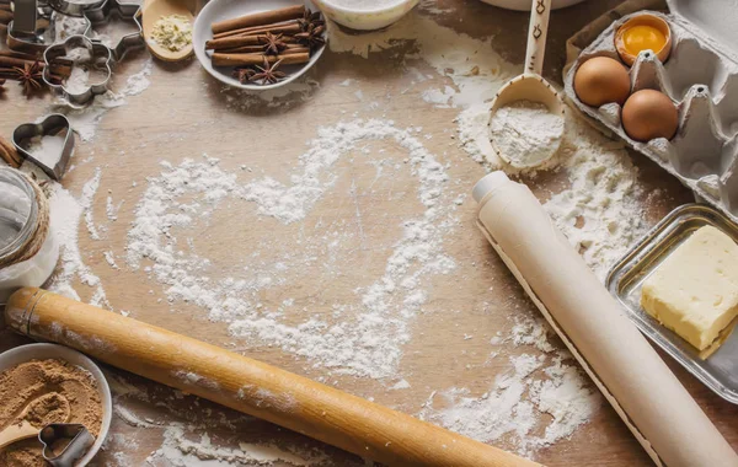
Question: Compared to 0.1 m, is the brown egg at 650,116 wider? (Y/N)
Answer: N

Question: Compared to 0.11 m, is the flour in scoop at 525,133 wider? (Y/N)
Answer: N

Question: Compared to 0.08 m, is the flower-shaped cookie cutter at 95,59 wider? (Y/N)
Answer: N

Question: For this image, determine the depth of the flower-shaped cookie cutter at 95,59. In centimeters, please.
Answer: 97.8 cm

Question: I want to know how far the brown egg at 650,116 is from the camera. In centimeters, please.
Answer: 89.1 cm

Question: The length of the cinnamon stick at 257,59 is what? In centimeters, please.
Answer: 8.1 cm

